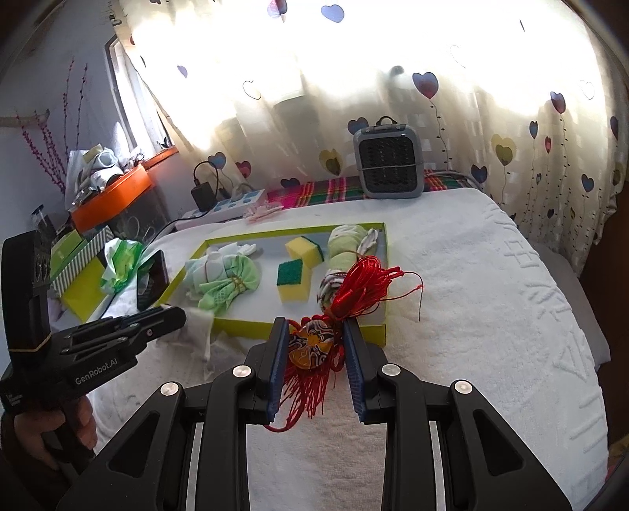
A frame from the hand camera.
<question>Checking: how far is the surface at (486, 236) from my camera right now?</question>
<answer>The surface at (486, 236) sits about 10.2 in away.</answer>
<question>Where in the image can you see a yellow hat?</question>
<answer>I can't spot any yellow hat.</answer>
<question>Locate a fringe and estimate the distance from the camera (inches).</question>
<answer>(307, 397), 4.6 in</answer>
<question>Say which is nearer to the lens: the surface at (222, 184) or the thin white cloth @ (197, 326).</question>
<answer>The thin white cloth @ (197, 326) is in front.</answer>
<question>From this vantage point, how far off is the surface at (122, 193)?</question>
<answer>18.3 in.</answer>
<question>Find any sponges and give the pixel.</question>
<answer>(293, 281)</answer>
